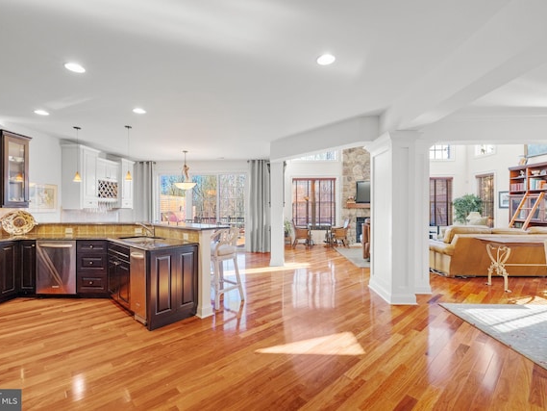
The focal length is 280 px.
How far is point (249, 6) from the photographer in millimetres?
1796

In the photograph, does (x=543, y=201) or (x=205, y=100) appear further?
(x=543, y=201)

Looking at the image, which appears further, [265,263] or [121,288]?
[265,263]

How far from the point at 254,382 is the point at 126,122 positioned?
408 cm

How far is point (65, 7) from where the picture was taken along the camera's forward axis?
174 centimetres

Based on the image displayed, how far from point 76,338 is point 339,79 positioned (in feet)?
12.0

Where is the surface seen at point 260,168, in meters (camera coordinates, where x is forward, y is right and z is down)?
(8.06, -0.40, -1.04)

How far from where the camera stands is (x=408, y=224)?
3.90m

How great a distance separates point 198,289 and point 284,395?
1.78m

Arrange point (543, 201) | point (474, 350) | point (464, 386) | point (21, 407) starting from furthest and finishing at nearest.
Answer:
point (543, 201), point (474, 350), point (464, 386), point (21, 407)

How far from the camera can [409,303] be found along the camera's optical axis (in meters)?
3.87

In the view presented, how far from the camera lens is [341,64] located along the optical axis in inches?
101

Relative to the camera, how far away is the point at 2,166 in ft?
12.9

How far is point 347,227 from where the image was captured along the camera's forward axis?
914 cm

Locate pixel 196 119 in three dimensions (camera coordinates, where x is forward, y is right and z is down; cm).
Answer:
(425, -117, -129)

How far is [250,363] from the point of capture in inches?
93.1

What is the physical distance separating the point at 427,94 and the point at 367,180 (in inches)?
272

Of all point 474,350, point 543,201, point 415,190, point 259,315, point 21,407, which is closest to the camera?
point 21,407

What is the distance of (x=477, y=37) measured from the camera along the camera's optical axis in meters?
2.12

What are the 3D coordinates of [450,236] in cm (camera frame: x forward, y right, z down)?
(533, 321, 56)

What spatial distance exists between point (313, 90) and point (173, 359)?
2.99 meters

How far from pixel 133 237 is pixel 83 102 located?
1.92 metres

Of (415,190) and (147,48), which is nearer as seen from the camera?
(147,48)
